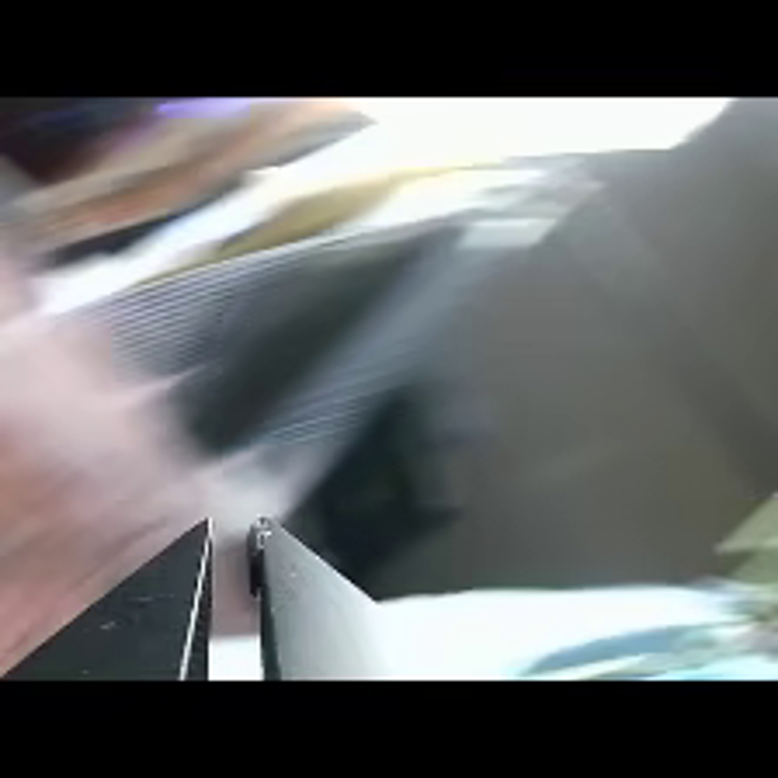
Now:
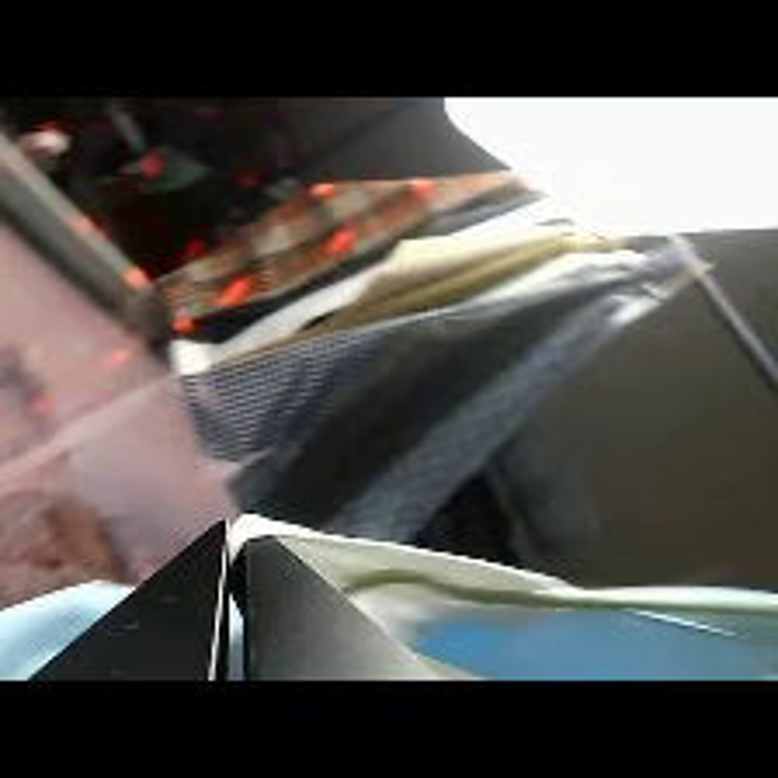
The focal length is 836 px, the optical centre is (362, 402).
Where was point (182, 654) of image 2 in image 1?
on the gripper
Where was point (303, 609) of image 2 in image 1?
on the gripper
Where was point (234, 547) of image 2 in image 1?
on the gripper
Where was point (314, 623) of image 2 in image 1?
on the gripper
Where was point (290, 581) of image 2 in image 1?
on the gripper
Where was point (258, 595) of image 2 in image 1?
on the gripper
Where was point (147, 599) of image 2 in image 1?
on the gripper
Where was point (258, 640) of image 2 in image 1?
on the gripper
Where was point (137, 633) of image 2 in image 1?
on the gripper
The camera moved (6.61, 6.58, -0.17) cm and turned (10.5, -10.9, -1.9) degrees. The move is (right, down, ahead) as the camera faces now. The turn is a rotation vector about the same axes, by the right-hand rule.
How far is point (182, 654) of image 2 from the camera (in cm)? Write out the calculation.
In image 1: it moves with the camera, so can't triangulate
Depth ≈ 10.6 cm
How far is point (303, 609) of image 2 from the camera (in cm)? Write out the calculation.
In image 1: it moves with the camera, so can't triangulate
Depth ≈ 11.9 cm
